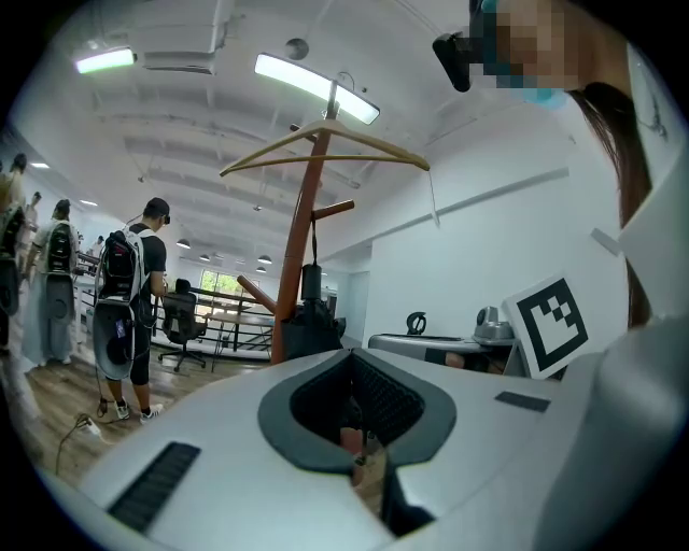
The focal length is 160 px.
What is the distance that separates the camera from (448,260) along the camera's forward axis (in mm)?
1319

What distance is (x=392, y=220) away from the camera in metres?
1.987

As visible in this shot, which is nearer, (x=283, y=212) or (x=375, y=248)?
(x=375, y=248)

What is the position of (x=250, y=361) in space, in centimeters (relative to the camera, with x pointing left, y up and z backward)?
(157.9, -145.9, -226.2)

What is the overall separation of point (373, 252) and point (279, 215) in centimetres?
306.4

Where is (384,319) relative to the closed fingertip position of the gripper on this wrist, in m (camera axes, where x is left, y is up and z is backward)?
(-0.440, -0.482, -1.699)

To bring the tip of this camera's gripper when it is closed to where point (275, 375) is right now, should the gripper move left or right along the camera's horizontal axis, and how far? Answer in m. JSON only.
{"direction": "left", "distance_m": 0.044}

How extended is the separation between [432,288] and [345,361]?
1533mm

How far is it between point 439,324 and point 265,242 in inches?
203.69

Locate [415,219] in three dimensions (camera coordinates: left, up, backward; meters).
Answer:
(-0.763, 0.599, -1.671)

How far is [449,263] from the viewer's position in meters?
1.306

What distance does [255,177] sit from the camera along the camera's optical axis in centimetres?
285.8

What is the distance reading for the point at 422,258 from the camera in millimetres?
1558

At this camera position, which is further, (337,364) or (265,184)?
(265,184)

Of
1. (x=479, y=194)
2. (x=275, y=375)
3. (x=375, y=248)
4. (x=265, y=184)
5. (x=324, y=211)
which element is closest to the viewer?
(x=275, y=375)

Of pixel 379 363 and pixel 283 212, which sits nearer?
pixel 379 363

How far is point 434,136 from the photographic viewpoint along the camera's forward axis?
5.034ft

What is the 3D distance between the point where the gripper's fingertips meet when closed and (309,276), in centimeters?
16.7

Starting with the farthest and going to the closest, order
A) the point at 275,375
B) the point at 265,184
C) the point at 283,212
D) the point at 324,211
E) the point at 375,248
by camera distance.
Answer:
the point at 283,212
the point at 265,184
the point at 375,248
the point at 324,211
the point at 275,375

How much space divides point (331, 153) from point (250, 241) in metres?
3.855

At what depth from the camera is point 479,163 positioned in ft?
3.566

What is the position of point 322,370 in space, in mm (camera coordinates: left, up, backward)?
(12, -52, -77)

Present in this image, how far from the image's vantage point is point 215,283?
166.17 inches

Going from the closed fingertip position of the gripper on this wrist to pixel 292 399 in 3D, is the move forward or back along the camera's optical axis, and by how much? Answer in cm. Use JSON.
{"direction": "back", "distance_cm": 5.5}

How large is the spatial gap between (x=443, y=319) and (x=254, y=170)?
3.919 m

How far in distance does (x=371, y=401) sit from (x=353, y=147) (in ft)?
9.495

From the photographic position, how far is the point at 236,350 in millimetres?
2177
